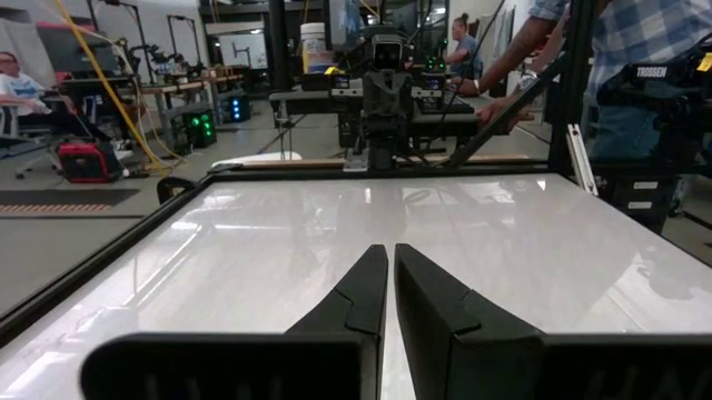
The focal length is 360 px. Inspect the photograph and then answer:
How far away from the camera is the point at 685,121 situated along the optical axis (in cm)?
69.5

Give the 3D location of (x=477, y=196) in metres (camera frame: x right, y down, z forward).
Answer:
(0.207, -0.013, 0.629)

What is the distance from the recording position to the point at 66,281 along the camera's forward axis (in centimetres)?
40.4

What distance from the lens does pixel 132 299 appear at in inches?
15.26

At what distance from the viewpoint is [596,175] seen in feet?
2.365

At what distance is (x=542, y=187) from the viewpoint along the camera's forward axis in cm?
65.5

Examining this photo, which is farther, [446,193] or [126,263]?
[446,193]

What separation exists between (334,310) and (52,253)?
289.3cm

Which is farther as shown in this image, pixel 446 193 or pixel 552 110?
pixel 552 110

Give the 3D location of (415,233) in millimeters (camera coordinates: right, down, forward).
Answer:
(80, 43, 509)

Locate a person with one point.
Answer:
(623, 56)

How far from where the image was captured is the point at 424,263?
9.2 centimetres

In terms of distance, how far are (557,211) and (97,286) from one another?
2.081 ft

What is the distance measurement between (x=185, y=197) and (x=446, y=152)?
555 millimetres

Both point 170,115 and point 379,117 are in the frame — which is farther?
point 170,115

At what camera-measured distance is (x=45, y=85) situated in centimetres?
362.4

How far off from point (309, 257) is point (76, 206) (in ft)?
11.066

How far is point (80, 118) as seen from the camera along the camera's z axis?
3534mm
